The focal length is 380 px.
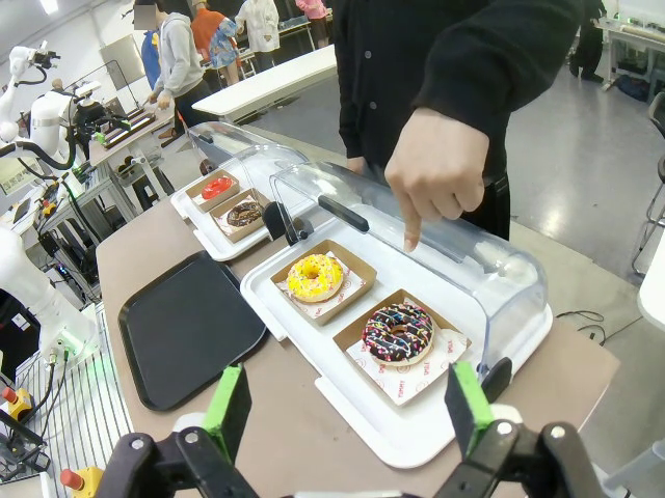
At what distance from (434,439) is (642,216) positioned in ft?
6.660

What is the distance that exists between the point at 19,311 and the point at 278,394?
6.998 ft

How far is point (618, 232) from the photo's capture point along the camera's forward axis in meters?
1.532

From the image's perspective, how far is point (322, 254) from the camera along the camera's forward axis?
0.674 m

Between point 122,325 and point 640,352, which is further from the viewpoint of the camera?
point 640,352

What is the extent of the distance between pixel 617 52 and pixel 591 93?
0.770 metres

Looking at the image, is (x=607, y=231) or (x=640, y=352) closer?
(x=640, y=352)

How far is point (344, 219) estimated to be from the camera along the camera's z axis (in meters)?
0.433

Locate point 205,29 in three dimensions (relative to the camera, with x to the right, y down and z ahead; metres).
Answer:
(-1.112, -1.982, 2.701)

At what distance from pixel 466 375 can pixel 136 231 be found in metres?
1.082

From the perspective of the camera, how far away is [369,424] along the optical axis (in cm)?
40.8

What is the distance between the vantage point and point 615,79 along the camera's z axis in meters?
2.699

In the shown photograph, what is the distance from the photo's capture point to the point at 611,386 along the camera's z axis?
103.5 cm

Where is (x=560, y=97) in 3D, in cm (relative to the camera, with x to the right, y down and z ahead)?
(209.1, -147.4, 276.9)

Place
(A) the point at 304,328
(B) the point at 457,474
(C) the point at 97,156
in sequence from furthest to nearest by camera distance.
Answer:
1. (C) the point at 97,156
2. (A) the point at 304,328
3. (B) the point at 457,474

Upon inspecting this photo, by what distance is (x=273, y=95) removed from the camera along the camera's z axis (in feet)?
5.526

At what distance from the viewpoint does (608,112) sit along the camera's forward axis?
94.22 inches

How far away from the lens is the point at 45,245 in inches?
75.97

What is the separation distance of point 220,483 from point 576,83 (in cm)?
423.7

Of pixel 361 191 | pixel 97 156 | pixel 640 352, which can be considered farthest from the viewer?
pixel 97 156

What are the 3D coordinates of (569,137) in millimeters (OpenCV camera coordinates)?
(1728, -874, 2250)

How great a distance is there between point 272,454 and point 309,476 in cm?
6.0

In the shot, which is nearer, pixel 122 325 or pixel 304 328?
pixel 304 328
